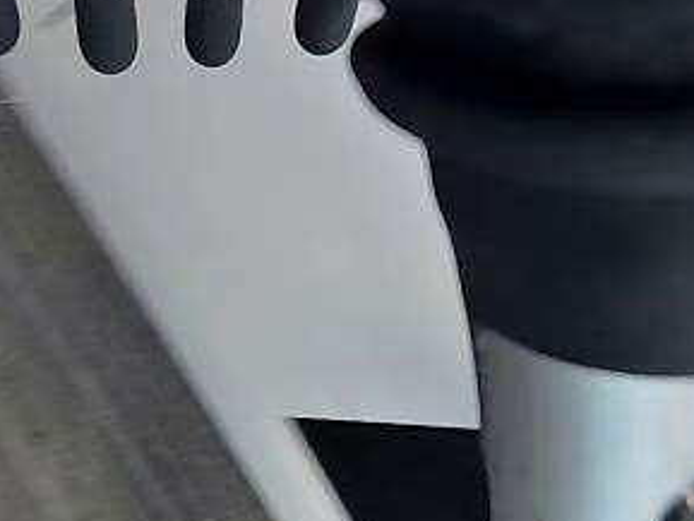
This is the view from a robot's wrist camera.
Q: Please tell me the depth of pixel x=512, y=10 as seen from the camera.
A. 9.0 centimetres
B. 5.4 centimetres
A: B
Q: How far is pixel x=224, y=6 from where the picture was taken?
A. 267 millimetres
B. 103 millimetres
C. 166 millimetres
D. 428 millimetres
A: C
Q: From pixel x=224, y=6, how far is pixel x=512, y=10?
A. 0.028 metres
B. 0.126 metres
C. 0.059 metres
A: B
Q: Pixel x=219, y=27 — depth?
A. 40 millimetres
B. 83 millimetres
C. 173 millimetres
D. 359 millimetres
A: C
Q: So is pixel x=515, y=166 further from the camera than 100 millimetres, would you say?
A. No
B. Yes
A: A
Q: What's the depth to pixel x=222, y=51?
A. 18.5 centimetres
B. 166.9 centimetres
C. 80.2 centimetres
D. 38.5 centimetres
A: A
